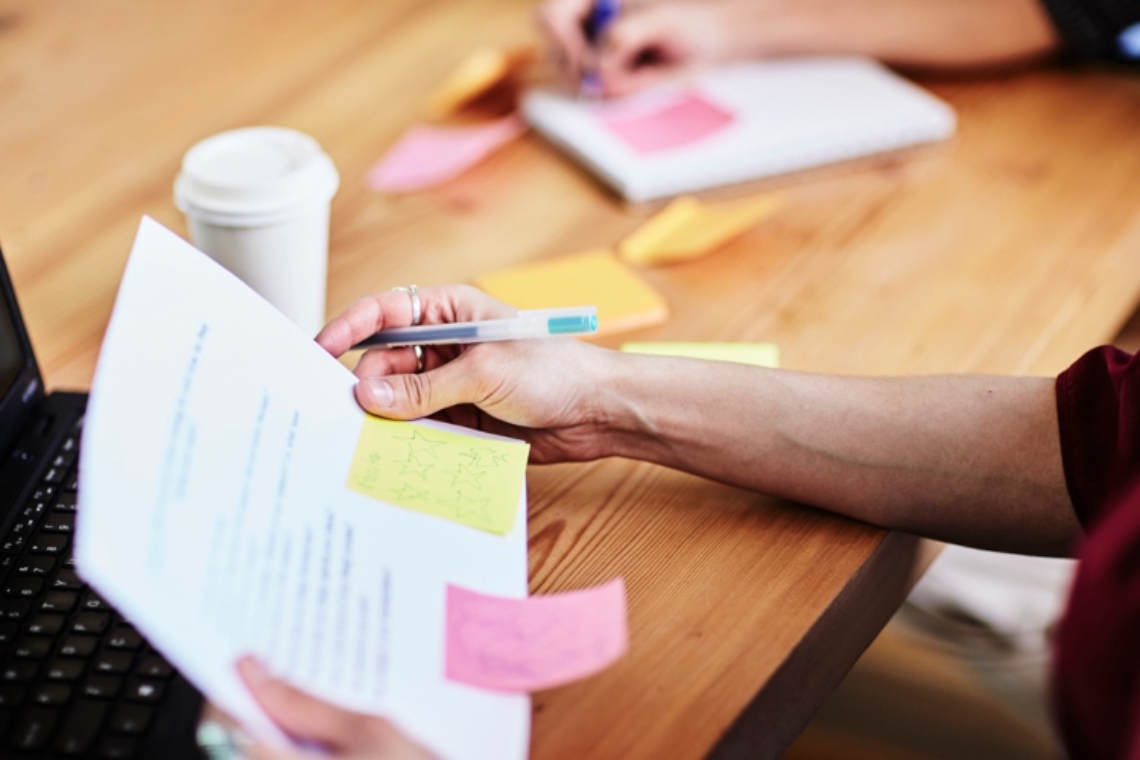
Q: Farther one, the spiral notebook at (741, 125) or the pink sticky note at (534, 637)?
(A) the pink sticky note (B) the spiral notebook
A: B
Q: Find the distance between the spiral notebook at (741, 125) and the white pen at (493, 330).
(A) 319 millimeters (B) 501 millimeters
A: A
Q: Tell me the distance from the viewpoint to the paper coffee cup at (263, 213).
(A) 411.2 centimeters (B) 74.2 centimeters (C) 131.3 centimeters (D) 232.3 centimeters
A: B
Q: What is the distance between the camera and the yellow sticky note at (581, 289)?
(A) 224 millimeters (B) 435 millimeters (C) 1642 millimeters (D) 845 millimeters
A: D
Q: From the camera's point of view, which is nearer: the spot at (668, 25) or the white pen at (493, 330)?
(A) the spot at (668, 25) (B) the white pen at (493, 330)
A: B
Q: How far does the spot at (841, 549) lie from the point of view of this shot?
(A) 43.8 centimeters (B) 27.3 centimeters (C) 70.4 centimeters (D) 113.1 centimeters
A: C
